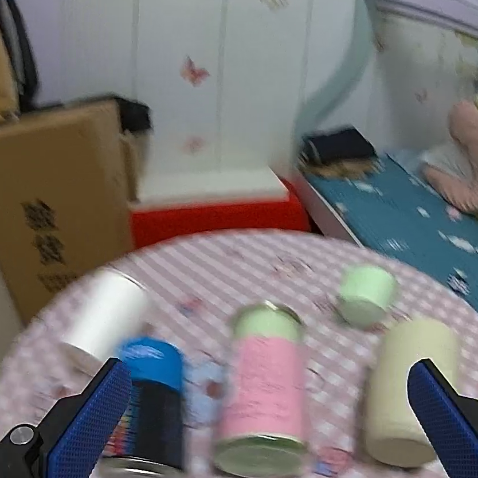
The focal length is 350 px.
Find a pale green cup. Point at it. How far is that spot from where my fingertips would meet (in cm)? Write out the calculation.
Where the fingertips would meet: pixel (269, 353), depth ~ 13.1 cm
Pale green cup: pixel (369, 288), depth ~ 35.0 cm
Ahead = object depth - fingertip depth = 35.0 - 13.1 = 21.9 cm
Right of the fingertips ~ 10.2 cm
Down from the fingertips ~ -0.8 cm
Total distance = sqrt(ahead**2 + right**2 + down**2) = sqrt(21.9**2 + 10.2**2 + (-0.8)**2) = 24.2 cm
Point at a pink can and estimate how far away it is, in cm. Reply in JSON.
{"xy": [261, 440], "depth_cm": 19.8}
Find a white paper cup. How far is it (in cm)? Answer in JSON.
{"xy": [114, 313], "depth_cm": 29.6}
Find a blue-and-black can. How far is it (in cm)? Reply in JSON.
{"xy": [142, 463], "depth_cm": 17.7}
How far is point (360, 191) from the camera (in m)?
1.436
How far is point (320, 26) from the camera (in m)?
1.396
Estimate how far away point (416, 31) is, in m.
1.463
